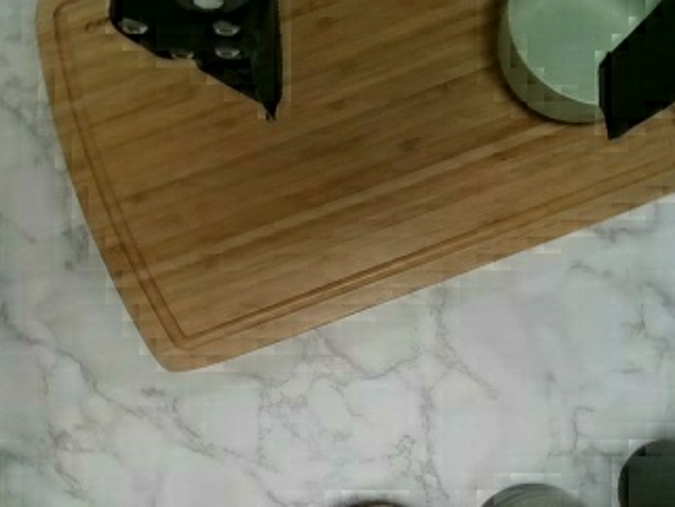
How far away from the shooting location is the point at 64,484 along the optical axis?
438 mm

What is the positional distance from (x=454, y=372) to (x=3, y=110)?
37.0 cm

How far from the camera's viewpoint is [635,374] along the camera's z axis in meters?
0.453

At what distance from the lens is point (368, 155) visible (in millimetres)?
446

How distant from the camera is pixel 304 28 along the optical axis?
0.455 m

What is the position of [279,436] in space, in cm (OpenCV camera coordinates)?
(-4.0, 12.4, 44.3)

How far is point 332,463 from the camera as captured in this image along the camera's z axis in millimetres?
442

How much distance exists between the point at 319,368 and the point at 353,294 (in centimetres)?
5.7

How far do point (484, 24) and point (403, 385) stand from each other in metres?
0.255

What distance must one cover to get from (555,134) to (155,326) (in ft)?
0.986

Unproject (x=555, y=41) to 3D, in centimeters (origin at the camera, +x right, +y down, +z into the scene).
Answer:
(14.5, -14.1, 44.0)

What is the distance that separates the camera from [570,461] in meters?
0.445

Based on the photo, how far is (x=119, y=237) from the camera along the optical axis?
1.438 ft

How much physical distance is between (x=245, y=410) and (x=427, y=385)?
0.125 metres

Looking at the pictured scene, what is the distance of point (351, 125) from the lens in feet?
1.468

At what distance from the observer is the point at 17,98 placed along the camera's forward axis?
462mm

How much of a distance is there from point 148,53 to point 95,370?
8.84 inches

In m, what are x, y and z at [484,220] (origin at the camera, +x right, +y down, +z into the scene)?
(0.099, -0.022, 0.445)
